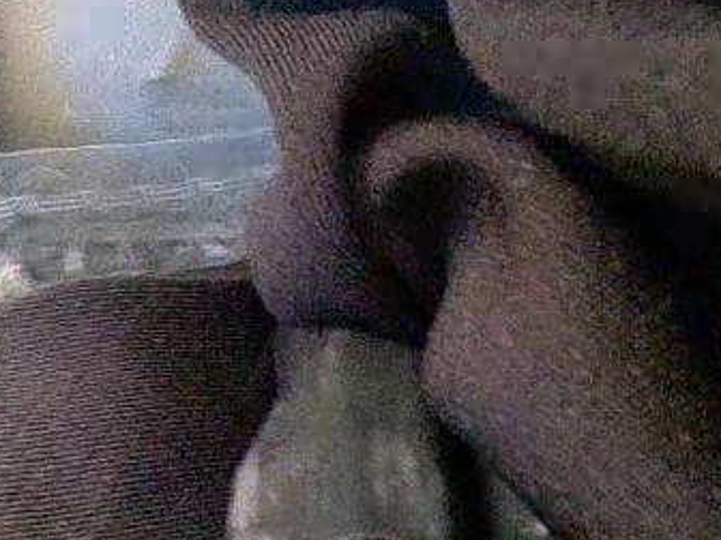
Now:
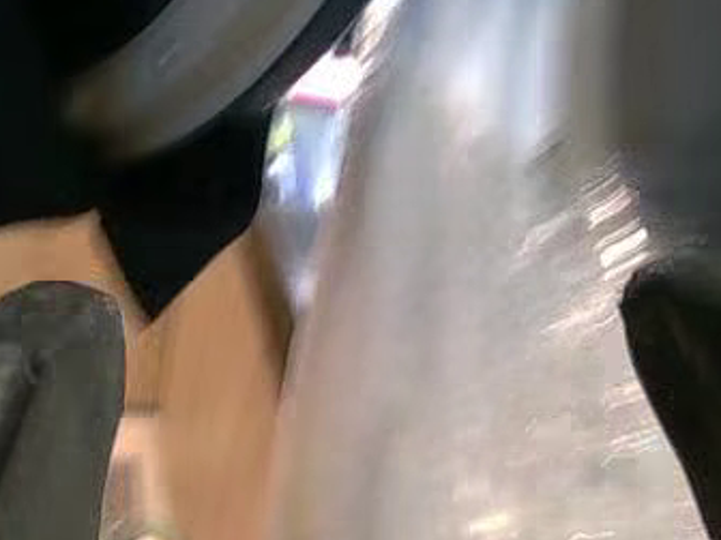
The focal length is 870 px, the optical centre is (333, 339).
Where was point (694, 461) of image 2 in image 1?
on the gripper
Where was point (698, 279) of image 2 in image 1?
on the gripper
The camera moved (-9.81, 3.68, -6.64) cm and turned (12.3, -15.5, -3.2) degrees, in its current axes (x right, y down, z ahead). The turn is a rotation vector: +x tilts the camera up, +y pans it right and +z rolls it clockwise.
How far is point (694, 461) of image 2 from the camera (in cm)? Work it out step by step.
Match in image 1: it moves with the camera, so can't triangulate
Depth ≈ 9.0 cm
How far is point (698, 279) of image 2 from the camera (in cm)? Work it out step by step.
Match in image 1: it moves with the camera, so can't triangulate
Depth ≈ 8.8 cm
